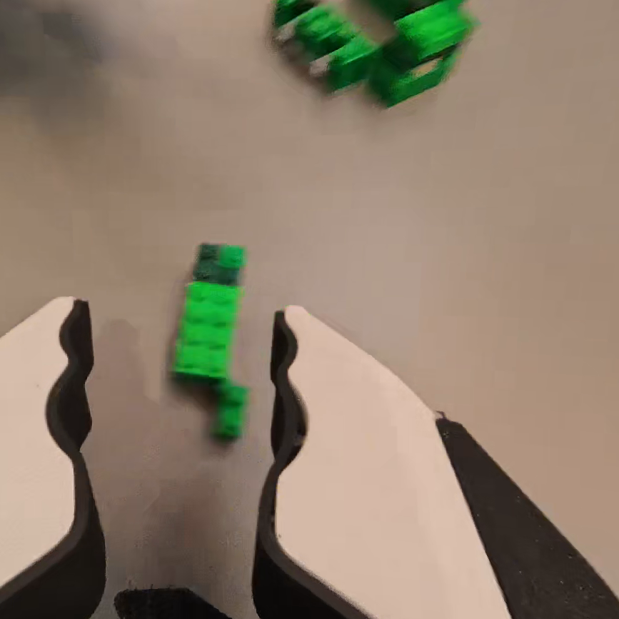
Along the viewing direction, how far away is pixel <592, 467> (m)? 0.203
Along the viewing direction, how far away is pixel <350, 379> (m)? 0.104
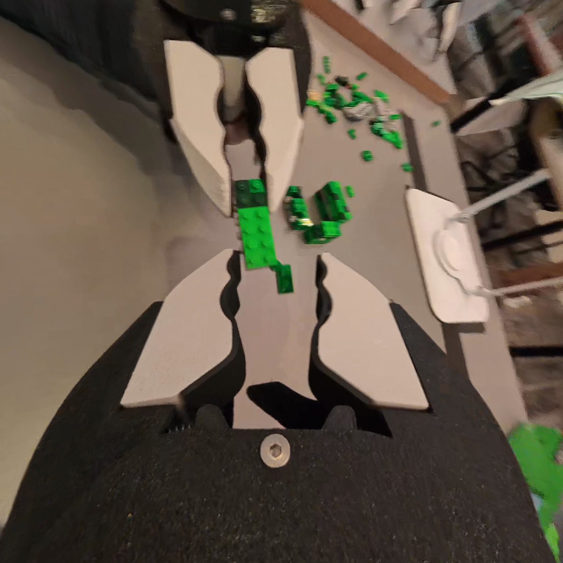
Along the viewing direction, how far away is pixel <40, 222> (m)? 0.176
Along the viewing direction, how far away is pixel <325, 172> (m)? 0.340
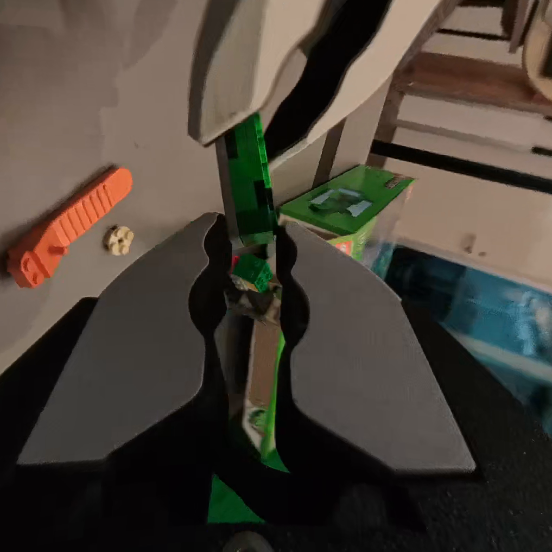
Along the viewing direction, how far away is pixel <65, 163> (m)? 0.181
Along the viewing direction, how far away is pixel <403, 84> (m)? 2.412
